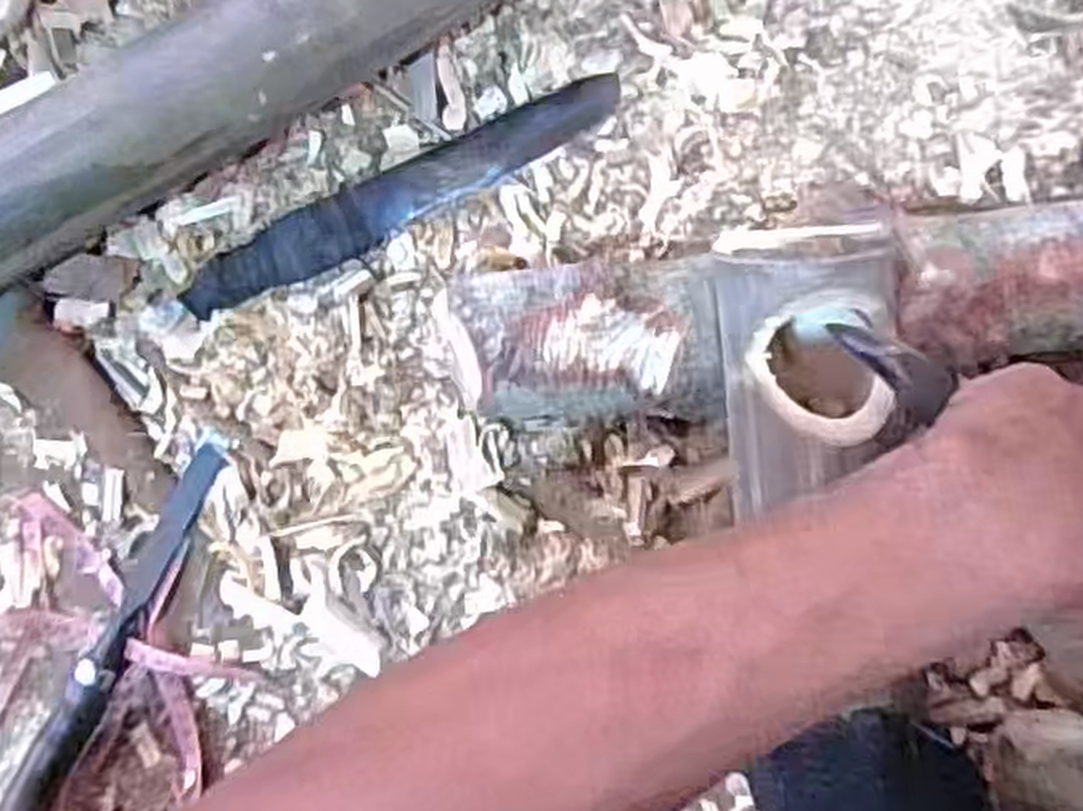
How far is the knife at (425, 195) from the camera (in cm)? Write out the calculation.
Edges: (181, 303), (620, 98)
Actual span across the line of sight: about 26.6 cm
Apparent span = sqrt((620 - 181)^2 + (303 - 98)^2) = 485 px
Focal length: about 1020 px
Distance = focal length * actual span / apparent span = 1020 * 26.6 / 485 = 55.9 cm
